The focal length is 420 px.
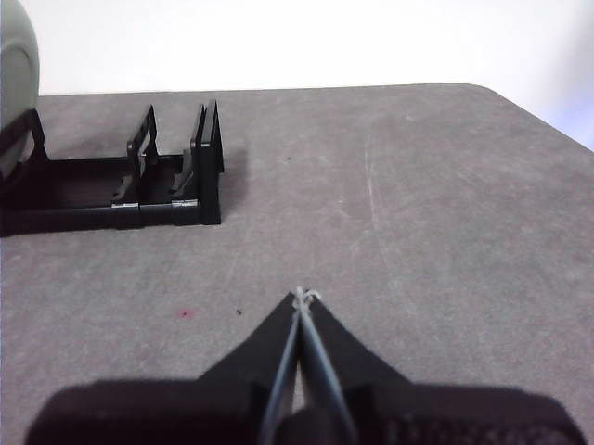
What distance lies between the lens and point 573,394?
0.789 feet

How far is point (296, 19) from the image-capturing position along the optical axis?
0.675 metres

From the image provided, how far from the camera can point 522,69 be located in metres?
0.741

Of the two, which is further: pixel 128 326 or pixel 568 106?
pixel 568 106

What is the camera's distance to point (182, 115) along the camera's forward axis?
623 mm

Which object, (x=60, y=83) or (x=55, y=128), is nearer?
(x=55, y=128)

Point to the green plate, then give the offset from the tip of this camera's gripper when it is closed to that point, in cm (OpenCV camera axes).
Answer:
(18, 57), offset (-24.3, -16.6, 22.2)

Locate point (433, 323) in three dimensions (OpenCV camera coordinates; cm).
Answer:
(8.8, 6.9, 28.4)

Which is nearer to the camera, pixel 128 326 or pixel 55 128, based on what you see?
pixel 128 326

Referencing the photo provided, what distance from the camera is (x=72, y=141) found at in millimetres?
543

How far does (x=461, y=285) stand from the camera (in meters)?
0.317

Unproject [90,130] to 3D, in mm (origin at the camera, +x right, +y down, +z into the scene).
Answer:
(-291, -124, 572)

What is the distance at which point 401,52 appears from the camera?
71.3cm

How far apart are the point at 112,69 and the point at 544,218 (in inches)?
26.32

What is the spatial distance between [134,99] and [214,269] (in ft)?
1.551

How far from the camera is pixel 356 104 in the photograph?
26.48 inches

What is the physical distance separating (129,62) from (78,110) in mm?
124

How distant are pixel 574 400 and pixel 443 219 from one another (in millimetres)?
187
